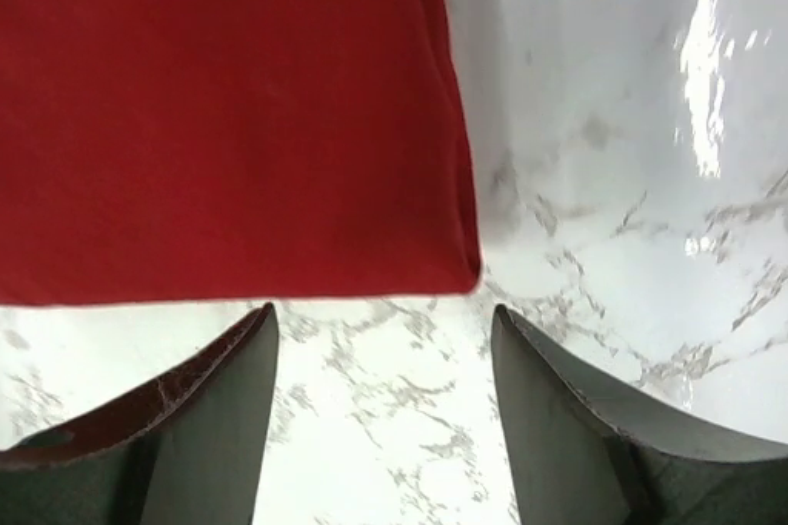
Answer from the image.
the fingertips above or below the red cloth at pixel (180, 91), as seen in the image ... below
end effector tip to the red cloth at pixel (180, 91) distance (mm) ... 83
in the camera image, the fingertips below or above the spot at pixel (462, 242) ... below
